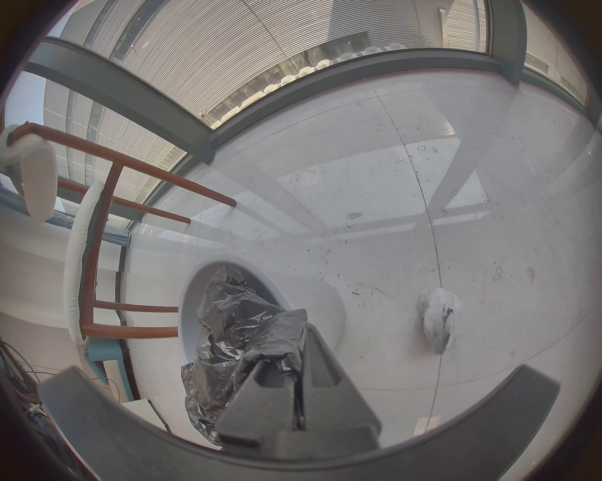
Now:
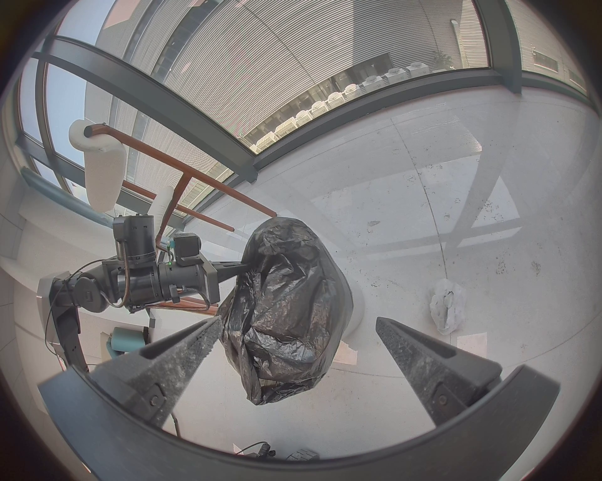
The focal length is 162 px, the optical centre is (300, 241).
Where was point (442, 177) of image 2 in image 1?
[437, 162]
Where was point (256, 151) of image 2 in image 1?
[213, 126]
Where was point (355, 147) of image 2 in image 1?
[330, 120]
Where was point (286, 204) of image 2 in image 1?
[247, 187]
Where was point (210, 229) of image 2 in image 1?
[165, 221]
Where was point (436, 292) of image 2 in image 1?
[431, 304]
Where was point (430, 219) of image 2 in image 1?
[423, 213]
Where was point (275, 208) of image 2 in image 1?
[235, 192]
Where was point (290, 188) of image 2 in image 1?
[251, 169]
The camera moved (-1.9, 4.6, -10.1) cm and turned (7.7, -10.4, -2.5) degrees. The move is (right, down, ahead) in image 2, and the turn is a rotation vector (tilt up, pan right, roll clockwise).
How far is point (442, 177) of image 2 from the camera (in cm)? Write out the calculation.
In image 1: (437, 162)
Lens distortion: too large to triangulate
Depth by eye ≈ 35.9 cm
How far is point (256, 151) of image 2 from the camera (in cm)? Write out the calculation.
In image 1: (213, 126)
Lens distortion: too large to triangulate
Depth by eye ≈ 94.7 cm
